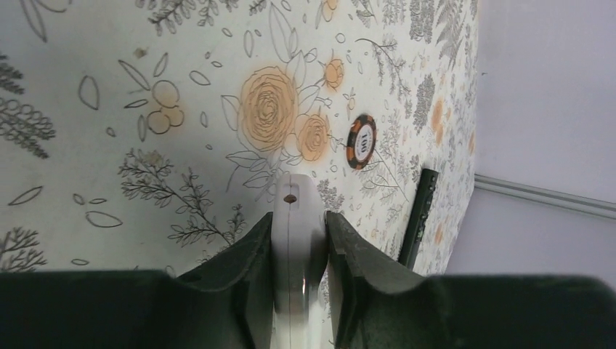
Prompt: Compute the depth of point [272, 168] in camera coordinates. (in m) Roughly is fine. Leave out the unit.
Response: 0.16

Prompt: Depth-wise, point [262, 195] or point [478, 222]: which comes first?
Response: point [262, 195]

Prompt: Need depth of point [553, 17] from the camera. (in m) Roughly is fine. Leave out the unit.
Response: 0.42

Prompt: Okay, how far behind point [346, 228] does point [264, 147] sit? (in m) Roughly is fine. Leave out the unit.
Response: 0.03

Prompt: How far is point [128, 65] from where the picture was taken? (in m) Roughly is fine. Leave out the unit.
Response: 0.09

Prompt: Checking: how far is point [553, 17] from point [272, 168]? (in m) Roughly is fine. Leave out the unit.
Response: 0.49

